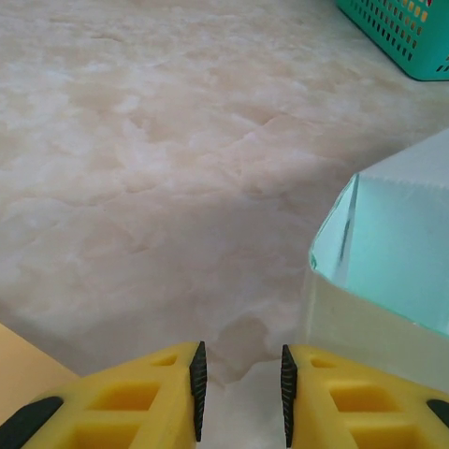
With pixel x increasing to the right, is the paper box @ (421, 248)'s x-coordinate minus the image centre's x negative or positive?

Positive

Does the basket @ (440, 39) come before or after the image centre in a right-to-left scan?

Before

